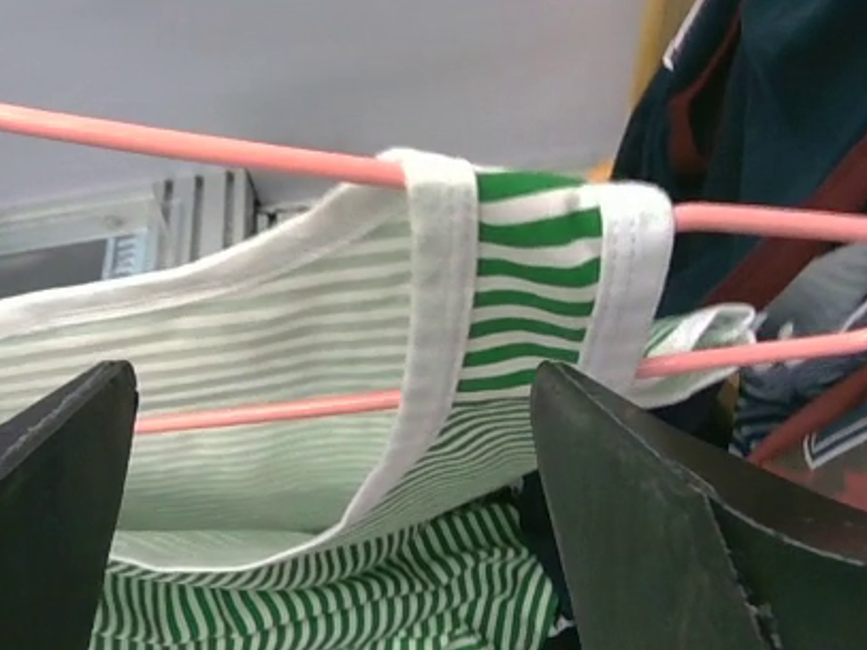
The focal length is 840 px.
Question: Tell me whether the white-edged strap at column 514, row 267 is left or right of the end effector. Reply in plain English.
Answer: From what I can see, right.

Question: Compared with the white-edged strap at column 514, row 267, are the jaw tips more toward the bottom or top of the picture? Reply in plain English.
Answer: The jaw tips are nearer the bottom of the picture than the white-edged strap at column 514, row 267.

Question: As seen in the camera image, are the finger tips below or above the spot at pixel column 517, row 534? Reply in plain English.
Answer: The finger tips appear above the spot at pixel column 517, row 534 in the camera image.

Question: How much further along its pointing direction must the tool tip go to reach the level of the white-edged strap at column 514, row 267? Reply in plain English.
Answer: The white-edged strap at column 514, row 267: 19 mm.

